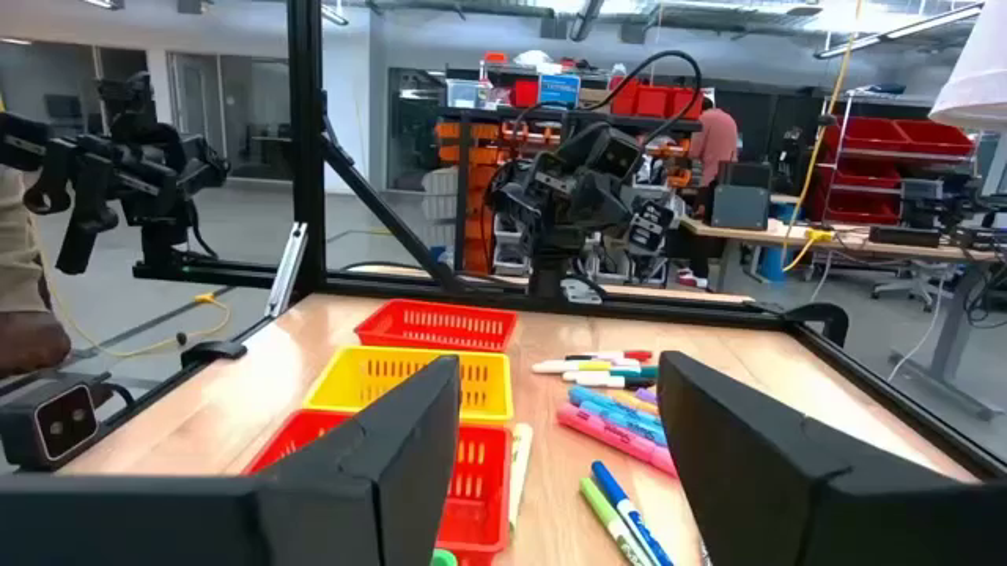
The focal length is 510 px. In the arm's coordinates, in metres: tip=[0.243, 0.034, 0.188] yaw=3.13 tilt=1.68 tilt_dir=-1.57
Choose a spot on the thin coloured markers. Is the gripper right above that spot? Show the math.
Thin coloured markers: at (620, 412)
Where the gripper would land: below the picture
Offset right in the picture ≈ 0.098 m
Offset up in the picture ≈ 0.314 m
Picture right, in the arm's axes = (cos(yaw), sin(yaw)) = (cos(3.13), sin(3.13)) = (-1.000, 0.012)
Picture up, in the arm's axes = (-sin(yaw), cos(yaw)) = (-0.012, -1.000)
Move = offset right · picture right + offset up · picture up = 0.098 · (-1.000, 0.012) + 0.314 · (-0.012, -1.000) = (-0.102, -0.313) m
Goal = tip + move = (0.243, 0.034) + (-0.102, -0.313) = (0.141, -0.279) m
Length of the move = √((-0.102)² + (-0.313)²) = 0.329 m
Lined up (within 0.02 m)? 0.329 ≥ 0.02, so no
